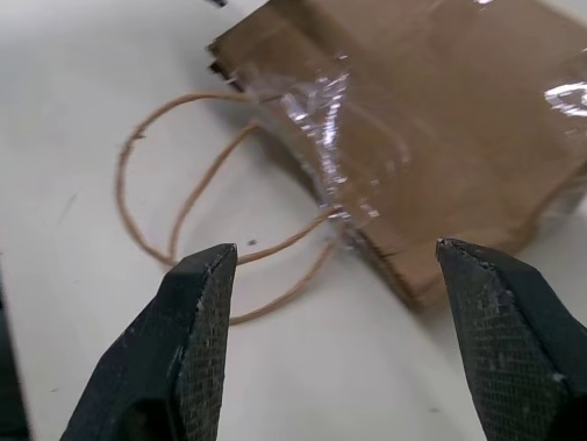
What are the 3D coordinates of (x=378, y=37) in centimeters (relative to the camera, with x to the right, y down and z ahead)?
(4.5, -9.7, 24.2)

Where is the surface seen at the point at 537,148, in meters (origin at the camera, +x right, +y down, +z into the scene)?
(0.105, -0.031, 0.197)

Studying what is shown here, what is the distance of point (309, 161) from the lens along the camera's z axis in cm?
23.3

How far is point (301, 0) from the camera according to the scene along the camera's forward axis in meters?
0.267

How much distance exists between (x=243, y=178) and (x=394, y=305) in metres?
0.114

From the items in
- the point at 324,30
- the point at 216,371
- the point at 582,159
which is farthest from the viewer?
the point at 324,30

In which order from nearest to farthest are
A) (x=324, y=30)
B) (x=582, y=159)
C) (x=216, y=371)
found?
(x=216, y=371) < (x=582, y=159) < (x=324, y=30)

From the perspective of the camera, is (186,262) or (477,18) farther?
(477,18)

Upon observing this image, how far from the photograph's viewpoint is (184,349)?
64 millimetres

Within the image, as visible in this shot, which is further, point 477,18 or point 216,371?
point 477,18

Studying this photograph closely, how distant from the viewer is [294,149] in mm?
241

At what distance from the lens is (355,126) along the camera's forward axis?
0.768 ft

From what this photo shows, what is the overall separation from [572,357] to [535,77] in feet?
0.581

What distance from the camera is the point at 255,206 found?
0.858 feet

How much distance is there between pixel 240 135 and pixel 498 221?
16.1cm

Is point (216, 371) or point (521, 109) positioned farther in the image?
point (521, 109)

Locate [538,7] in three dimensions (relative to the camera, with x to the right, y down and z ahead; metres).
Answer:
(0.112, -0.097, 0.206)

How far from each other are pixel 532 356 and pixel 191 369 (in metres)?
0.048

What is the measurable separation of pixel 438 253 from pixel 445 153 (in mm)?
122

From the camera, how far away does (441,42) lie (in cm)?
22.6

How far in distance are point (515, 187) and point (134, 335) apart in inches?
7.18

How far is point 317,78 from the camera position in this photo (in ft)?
0.820

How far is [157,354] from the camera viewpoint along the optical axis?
63 millimetres
